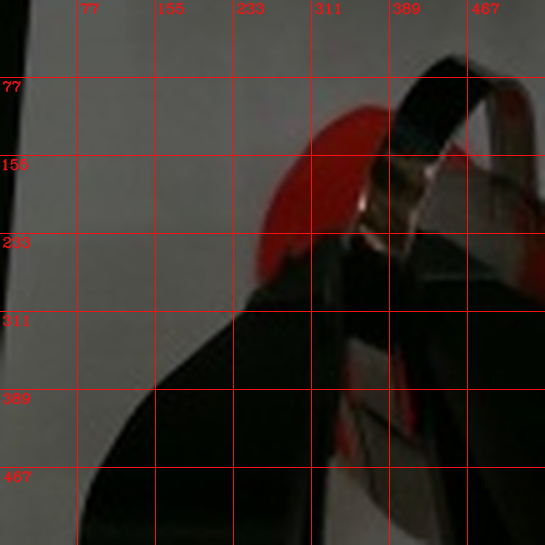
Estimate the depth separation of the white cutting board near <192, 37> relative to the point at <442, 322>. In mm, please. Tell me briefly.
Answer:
Around 181 mm deeper.
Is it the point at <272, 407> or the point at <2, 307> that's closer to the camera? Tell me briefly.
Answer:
The point at <272, 407> is in front.
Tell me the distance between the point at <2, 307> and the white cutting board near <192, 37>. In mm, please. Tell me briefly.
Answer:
~98 mm
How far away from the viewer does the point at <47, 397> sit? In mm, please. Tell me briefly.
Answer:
Roughly 270 mm from the viewpoint.
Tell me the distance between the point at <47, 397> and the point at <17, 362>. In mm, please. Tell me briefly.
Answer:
That's roughly 15 mm.
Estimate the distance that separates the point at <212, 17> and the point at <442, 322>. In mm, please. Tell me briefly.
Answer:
Looks like 200 mm.
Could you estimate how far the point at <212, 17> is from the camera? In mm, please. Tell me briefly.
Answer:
Roughly 284 mm.
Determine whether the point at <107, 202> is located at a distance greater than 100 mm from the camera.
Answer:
yes
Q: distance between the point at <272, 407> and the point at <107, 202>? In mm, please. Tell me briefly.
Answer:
203 mm
